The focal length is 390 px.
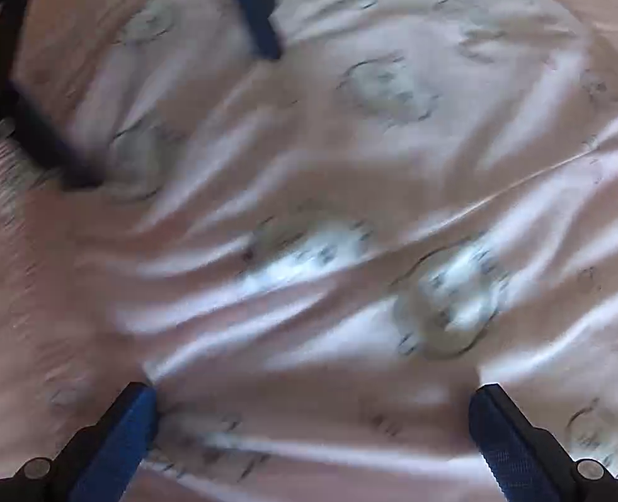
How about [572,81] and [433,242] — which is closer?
[433,242]

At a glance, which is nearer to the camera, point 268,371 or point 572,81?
point 268,371

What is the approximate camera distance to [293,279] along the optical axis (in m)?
0.125

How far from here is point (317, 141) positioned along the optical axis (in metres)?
0.144

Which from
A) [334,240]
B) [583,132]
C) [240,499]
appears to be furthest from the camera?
[583,132]

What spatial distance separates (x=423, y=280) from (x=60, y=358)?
13.0 cm

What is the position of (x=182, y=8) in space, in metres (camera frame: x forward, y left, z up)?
(0.174, 0.069, 0.132)

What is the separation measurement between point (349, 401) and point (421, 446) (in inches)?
1.09

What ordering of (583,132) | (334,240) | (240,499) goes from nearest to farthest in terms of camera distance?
(240,499)
(334,240)
(583,132)

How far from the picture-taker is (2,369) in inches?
4.24

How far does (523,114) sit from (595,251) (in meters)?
0.074

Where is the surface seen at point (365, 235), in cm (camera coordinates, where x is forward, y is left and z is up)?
(13.1, -1.9, 0.5)

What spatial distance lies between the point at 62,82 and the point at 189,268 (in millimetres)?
126

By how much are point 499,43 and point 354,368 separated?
193mm

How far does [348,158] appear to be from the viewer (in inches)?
5.61

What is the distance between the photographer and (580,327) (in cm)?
12.6

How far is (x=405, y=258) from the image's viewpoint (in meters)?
0.130

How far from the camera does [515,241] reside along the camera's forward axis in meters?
0.136

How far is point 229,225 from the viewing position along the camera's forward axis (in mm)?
130

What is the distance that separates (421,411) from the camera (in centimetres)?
11.4

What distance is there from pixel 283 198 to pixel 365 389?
7.0 centimetres

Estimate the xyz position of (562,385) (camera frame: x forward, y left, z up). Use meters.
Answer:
(0.119, -0.097, -0.050)
